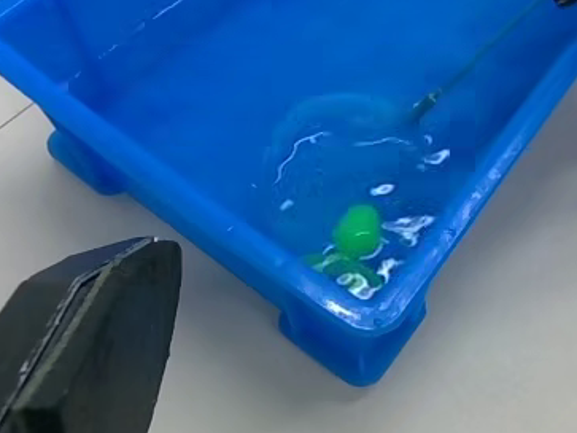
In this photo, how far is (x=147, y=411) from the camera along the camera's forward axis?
3.42 inches

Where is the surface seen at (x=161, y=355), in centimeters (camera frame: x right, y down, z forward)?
(-1.9, 2.0, 9.4)

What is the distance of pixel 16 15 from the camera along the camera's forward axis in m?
0.25

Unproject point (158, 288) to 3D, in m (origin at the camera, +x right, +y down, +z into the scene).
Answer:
(-0.018, 0.010, 0.092)

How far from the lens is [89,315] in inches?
2.74

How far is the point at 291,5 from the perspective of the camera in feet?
1.09

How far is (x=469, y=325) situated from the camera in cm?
25.4

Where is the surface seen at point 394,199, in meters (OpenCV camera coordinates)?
(0.045, -0.007, 0.266)

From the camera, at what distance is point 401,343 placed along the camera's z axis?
0.809ft

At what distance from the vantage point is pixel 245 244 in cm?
19.9

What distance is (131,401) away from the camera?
0.259ft

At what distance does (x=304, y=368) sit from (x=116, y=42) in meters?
0.17

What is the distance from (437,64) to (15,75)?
0.18 m

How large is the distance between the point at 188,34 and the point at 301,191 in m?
0.10

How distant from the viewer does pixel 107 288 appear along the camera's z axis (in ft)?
0.24

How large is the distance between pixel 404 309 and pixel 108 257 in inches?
4.87
